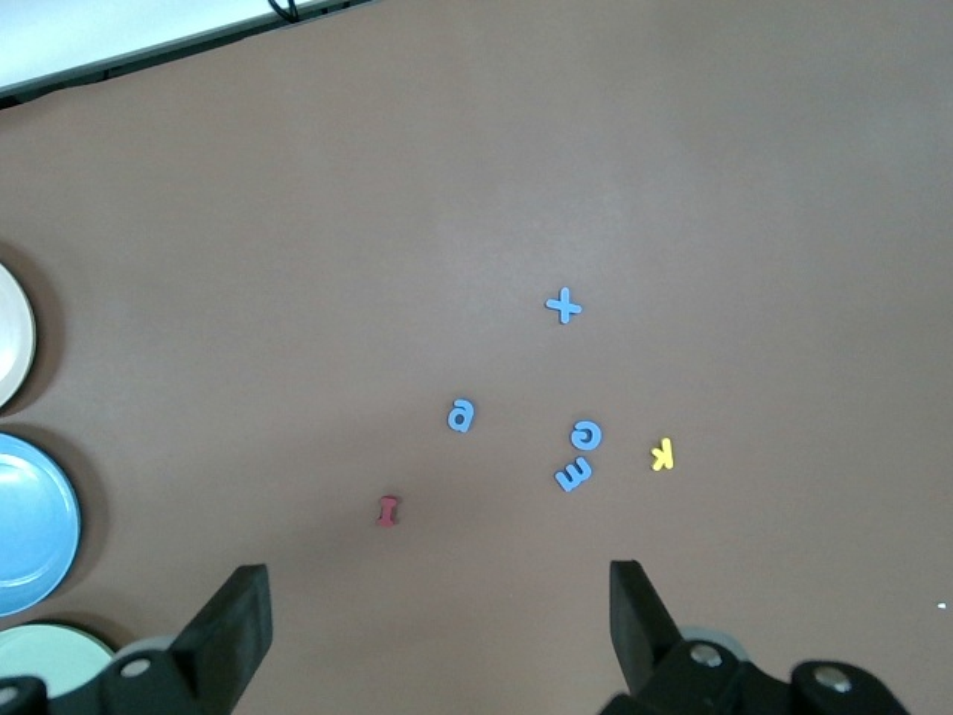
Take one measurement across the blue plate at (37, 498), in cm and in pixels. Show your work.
Actual size ≈ 16.1 cm
Opposite edges: (40, 450), (40, 601)
Apparent size = 601 − 450 = 151 px
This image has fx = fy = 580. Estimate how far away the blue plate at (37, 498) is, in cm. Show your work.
Distance = focal length × actual size ÷ apparent size = 580 × 16.1 ÷ 151 = 61.8 cm
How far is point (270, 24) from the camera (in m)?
0.588
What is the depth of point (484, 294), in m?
0.609
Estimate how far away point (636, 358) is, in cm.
61.6
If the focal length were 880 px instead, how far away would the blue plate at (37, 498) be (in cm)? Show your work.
Distance = focal length × actual size ÷ apparent size = 880 × 16.1 ÷ 151 = 93.8 cm
